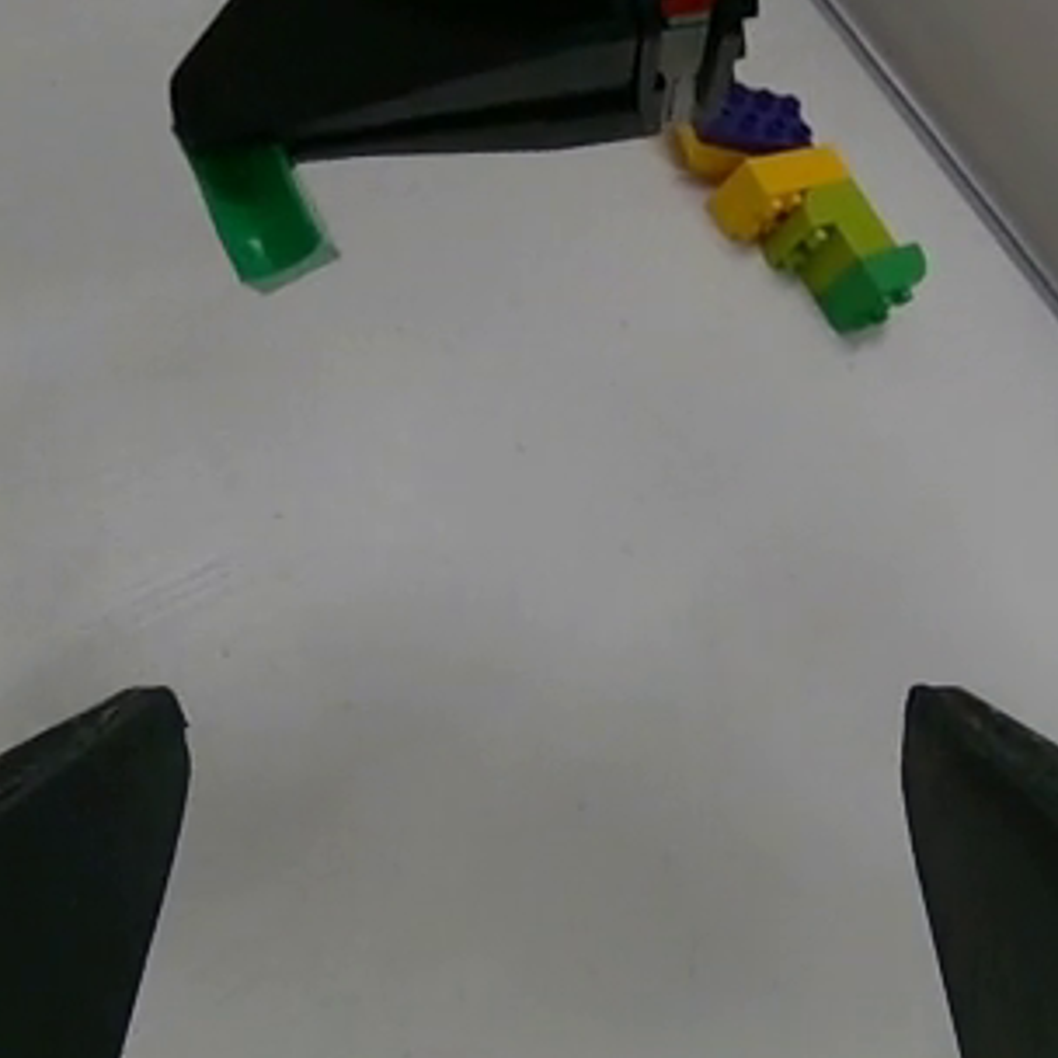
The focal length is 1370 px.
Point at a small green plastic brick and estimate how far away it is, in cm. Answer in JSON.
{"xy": [273, 231], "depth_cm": 23.1}
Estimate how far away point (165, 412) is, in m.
0.416
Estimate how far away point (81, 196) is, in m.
0.434
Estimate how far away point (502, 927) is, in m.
0.402
